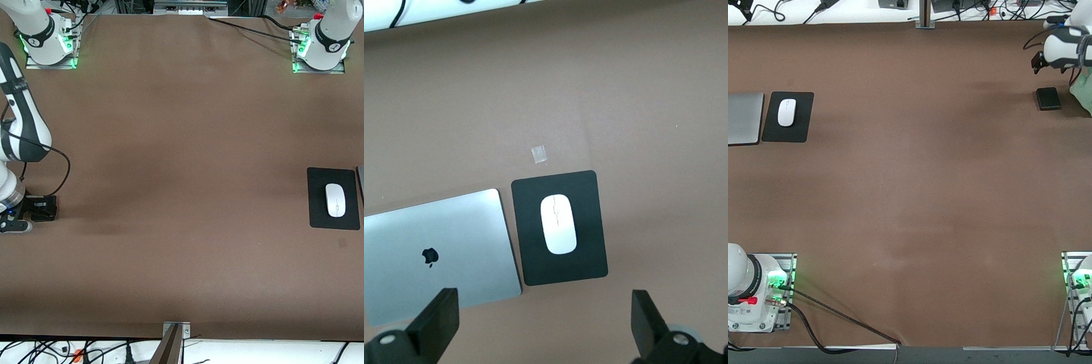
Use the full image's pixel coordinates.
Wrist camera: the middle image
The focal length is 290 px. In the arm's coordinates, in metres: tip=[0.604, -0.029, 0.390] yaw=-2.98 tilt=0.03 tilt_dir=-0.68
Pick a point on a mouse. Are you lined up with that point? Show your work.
Mouse: pixel (560, 225)
Where the gripper would land: (564, 205)
Offset right in the image ≈ -0.008 m
Offset up in the image ≈ -0.034 m
Image right, in the arm's axes = (cos(yaw), sin(yaw)) = (cos(-2.98), sin(-2.98)) = (-0.987, -0.161)
Image up, in the arm's axes = (-sin(yaw), cos(yaw)) = (0.161, -0.987)
Move = offset right × image right + offset up × image up = -0.008 × (-0.987, -0.161) + (-0.034) × (0.161, -0.987) = (0.002, 0.035) m
Target = tip + move = (0.604, -0.029) + (0.002, 0.035) = (0.606, 0.006) m
Distance to move = √(0.002² + 0.035²) = 0.035 m
Lined up (within 0.02 m)? 0.035 ≥ 0.02, so no
